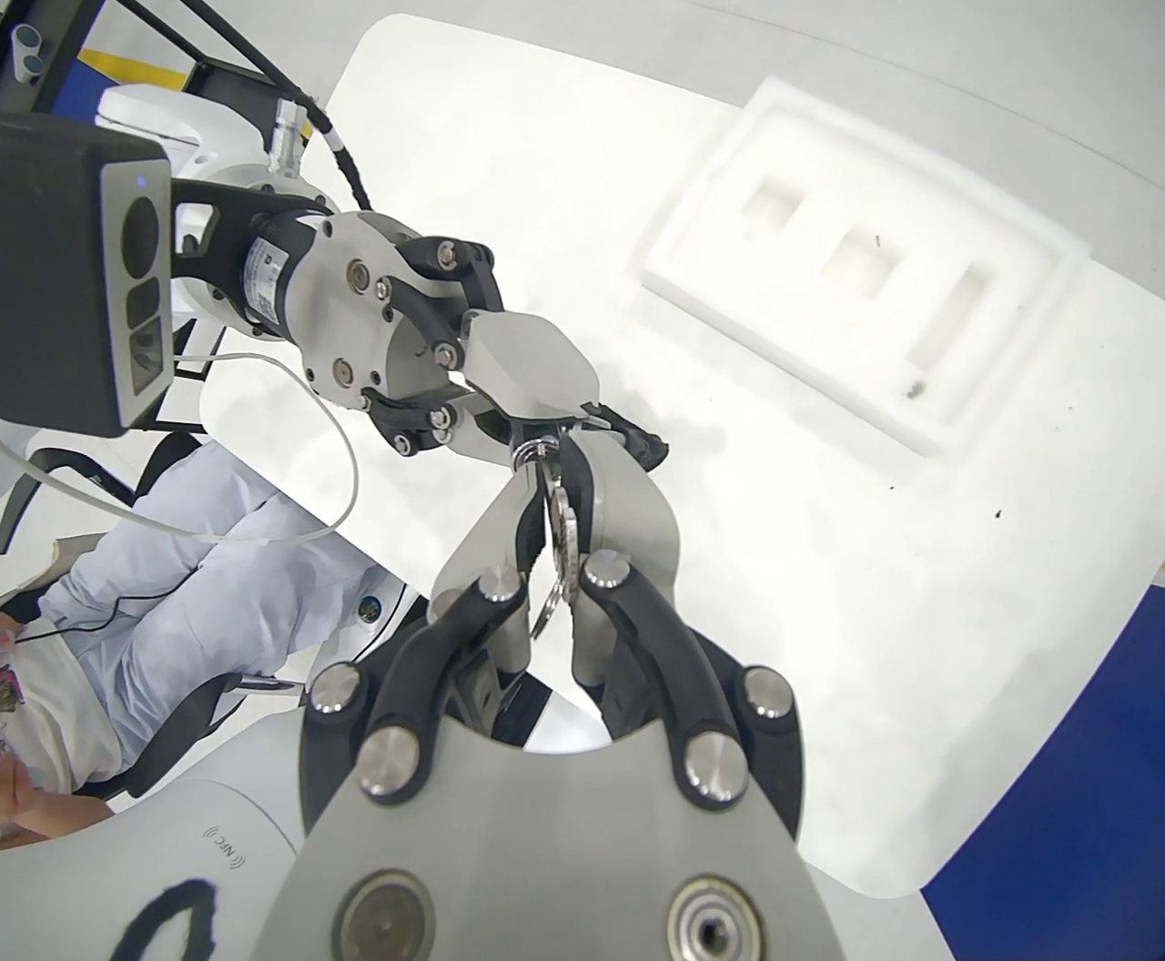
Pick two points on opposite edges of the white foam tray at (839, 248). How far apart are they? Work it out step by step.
Actual span: about 22.0 cm
Edges: (795, 375), (930, 152)
Span in pixels = sqrt((930 - 795)^2 + (375 - 152)^2) = 261 px
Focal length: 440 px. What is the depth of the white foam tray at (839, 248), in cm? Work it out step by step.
Depth = focal length * actual span / span in pixels = 440 * 22.0 / 261 = 37.1 cm
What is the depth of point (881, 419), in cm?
36.0
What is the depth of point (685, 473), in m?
0.422
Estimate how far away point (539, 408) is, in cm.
14.1
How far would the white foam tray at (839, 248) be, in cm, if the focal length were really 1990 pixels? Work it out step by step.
Depth = focal length * actual span / span in pixels = 1990 * 22.0 / 261 = 167.7 cm
